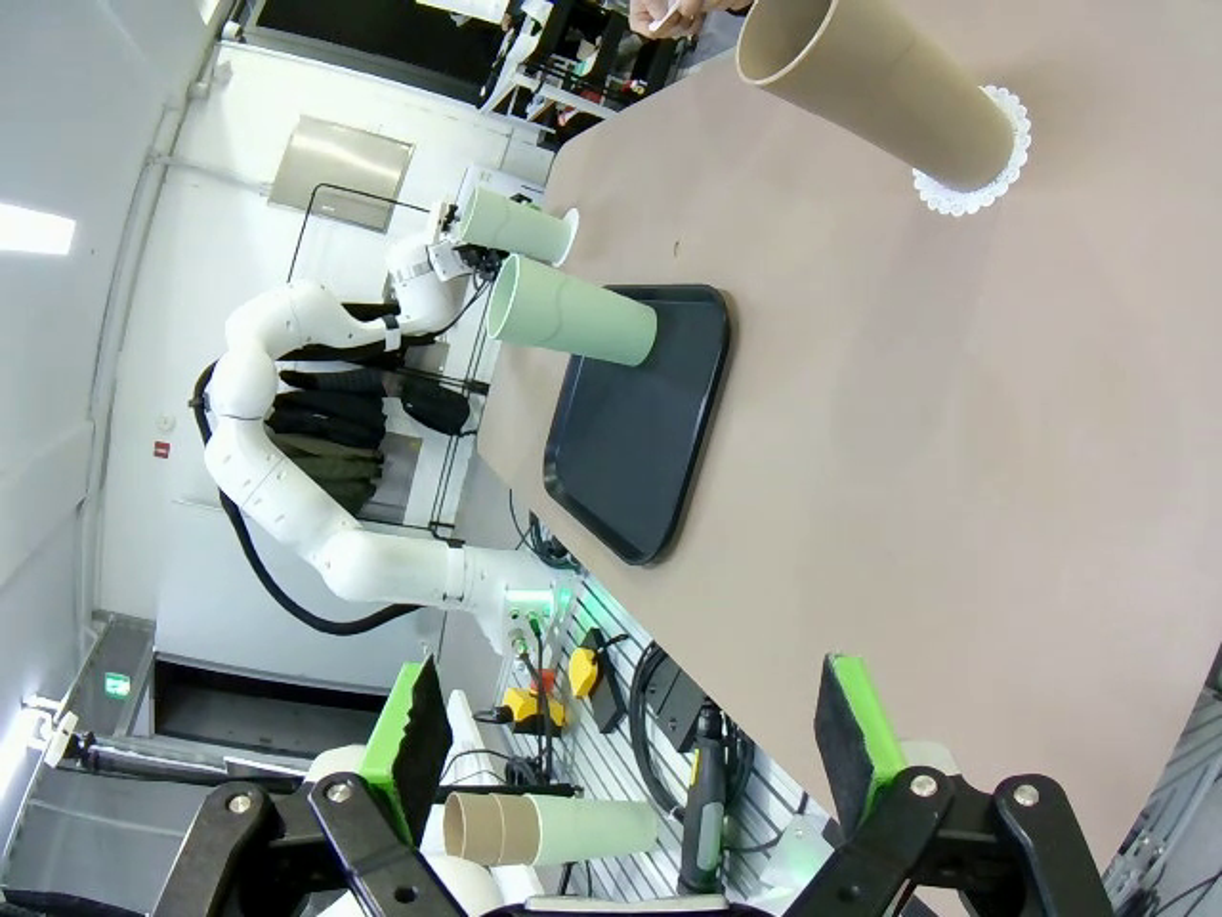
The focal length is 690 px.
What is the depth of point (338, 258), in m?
3.98
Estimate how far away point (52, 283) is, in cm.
239.1
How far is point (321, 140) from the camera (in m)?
3.72
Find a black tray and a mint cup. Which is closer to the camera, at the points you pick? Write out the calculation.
Black tray: pixel (631, 425), depth ≈ 71.2 cm
Mint cup: pixel (545, 306), depth ≈ 63.0 cm
Compare the depths: 63.0 < 71.2
Answer: mint cup
